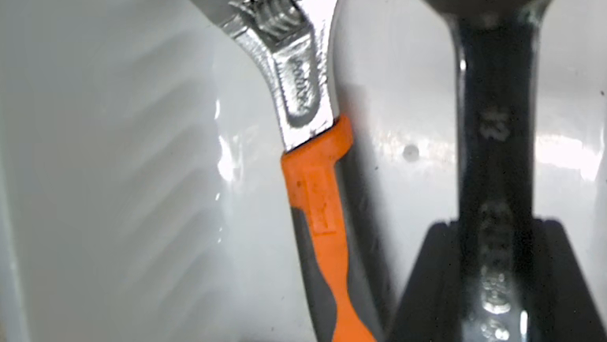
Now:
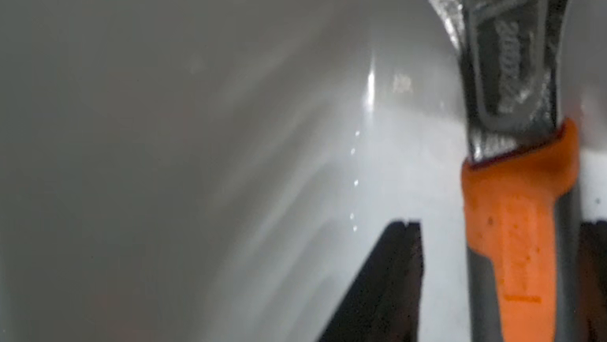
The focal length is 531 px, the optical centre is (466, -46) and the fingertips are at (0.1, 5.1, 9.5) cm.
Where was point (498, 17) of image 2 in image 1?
[290, 60]
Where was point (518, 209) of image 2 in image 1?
[314, 173]
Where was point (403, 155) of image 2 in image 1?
[244, 163]
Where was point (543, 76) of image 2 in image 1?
[320, 92]
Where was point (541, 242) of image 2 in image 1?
[332, 193]
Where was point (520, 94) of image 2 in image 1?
[308, 104]
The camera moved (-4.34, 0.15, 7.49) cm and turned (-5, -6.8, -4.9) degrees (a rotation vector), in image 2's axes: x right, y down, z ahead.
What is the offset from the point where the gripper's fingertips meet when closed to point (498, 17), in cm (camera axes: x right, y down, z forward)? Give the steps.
In image 1: (290, 60)
Lens distortion: small
With the camera's turn undone = (290, 60) rotated by (5, 6.8, 4.9) degrees = (353, -2)
Shift in x = 353 - 498 = -145 px
Pixels from centre = 353 - 466 = -113 px
Depth = (focal length * move right - pixels from centre * move ahead) / shift = (531 * (-4.34) - (-113) * 7.49) / (-145) = (-2304.54 - (-846.37)) / (-145) = -1458.17 / (-145) = 10.1 cm
Right of the camera = (x - centre x) * depth / focal length = (498 - 466) * 10.1 / 531 = 0.6 cm
Down from the camera = (y - centre y) * depth / focal length = (17 - (-46)) * 10.1 / 531 = 1.2 cm
From the fingertips = (right, down, depth) - fingertips = (0.6, 1.2, 10.1) - (0.1, 5.1, 9.5) = (0.5, -3.9, 0.6) cm
Between the fingers? no
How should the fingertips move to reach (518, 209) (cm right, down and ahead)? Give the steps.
In image 1: (314, 173)
Lens distortion: small
With the camera's turn undone = (314, 173) rotated by (5, 6.8, 4.9) degrees = (369, 105)
Shift in x = 369 - 518 = -149 px
Pixels from centre = 369 - 466 = -97 px
Depth = (focal length * move right - pixels from centre * move ahead) / shift = (531 * (-4.34) - (-97) * 7.49) / (-149) = (-2304.54 - (-726.53)) / (-149) = -1578.01 / (-149) = 10.6 cm
Right of the camera ~ 1.0 cm
Down from the camera ~ 4.7 cm
From the fingertips = (right, down, depth) - fingertips = (1.0, 4.7, 10.6) - (0.1, 5.1, 9.5) = (0.9, -0.4, 1.1) cm
Between the fingers? maybe
